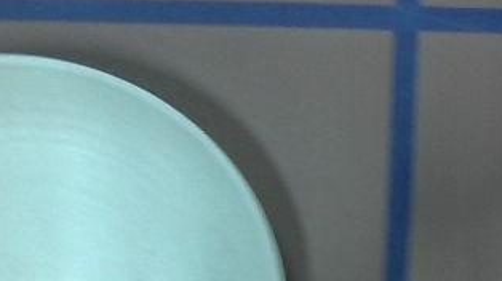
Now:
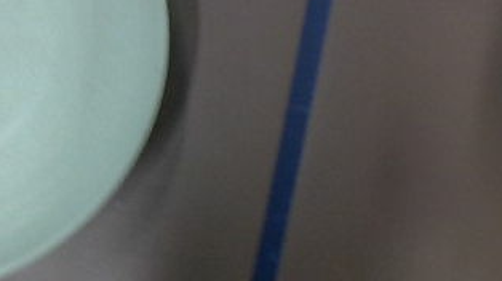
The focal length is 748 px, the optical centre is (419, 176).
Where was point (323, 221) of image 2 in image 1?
out of view
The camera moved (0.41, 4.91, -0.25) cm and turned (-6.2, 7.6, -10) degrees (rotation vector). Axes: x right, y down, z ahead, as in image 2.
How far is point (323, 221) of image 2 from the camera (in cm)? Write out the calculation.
Same point in image 1: out of view, so can't triangulate
Estimated depth ≈ 32.5 cm
